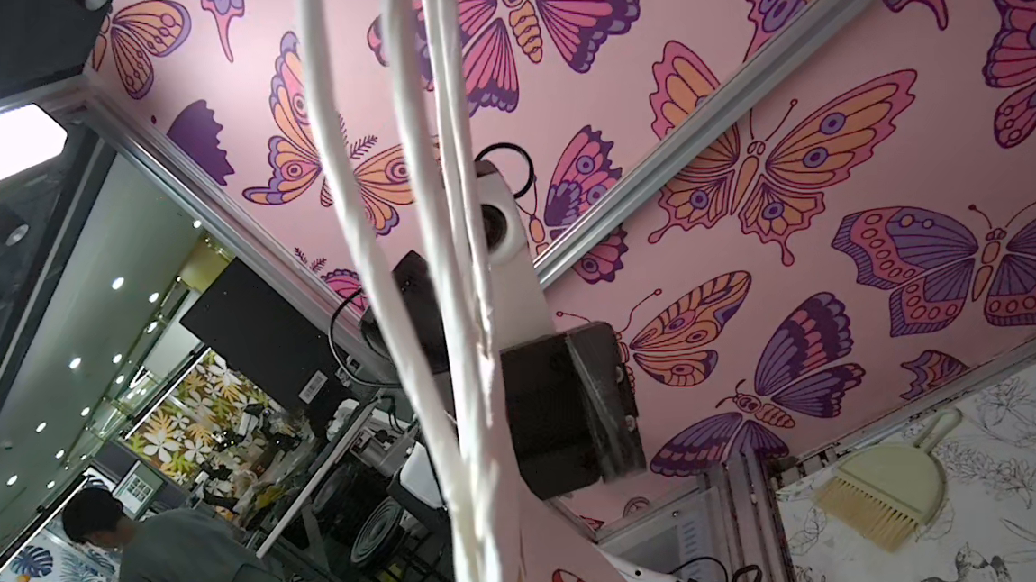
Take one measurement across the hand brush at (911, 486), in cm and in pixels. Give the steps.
Real size ≈ 9.5 cm
Opposite edges: (878, 445), (934, 515)
Size in pixels = √((934 − 878)² + (515 − 445)²) = 90 px
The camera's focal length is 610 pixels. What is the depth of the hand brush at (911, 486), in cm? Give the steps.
Distance from the camera = focal length × real size / size in pixels = 610 × 9.5 / 90 = 64.4 cm
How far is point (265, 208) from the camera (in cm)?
78.3
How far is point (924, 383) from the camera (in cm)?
72.7
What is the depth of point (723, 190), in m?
0.66
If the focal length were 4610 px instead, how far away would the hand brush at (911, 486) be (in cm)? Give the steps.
Distance from the camera = focal length × real size / size in pixels = 4610 × 9.5 / 90 = 486.6 cm
